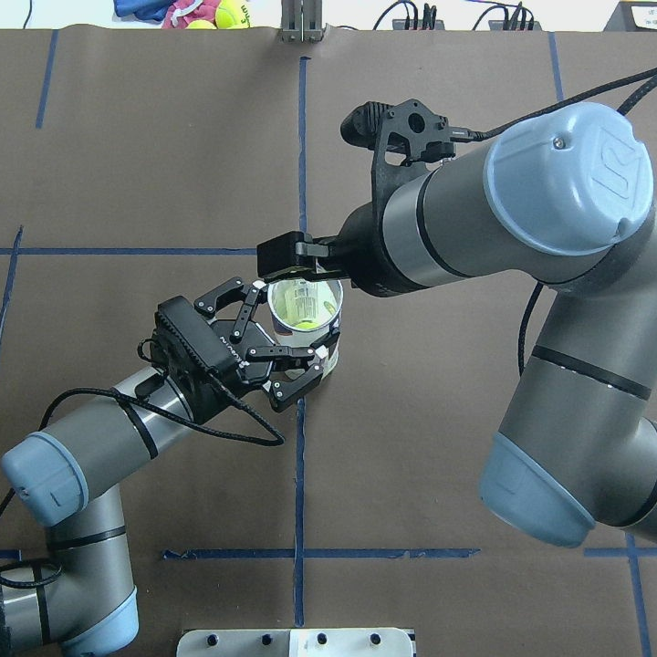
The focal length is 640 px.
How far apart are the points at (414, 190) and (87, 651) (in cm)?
50.7
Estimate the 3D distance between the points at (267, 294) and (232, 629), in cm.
38.1
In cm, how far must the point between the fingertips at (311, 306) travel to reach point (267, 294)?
5.5
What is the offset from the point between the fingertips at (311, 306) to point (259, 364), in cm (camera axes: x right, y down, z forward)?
-5.0, 5.9, -5.8
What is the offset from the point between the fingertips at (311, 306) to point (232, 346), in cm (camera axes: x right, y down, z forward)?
-7.8, 4.1, -5.3
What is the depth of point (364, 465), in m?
0.793
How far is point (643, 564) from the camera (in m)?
0.757
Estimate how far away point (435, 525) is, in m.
0.768
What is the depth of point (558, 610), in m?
0.737
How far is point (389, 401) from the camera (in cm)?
82.1
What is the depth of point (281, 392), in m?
0.609
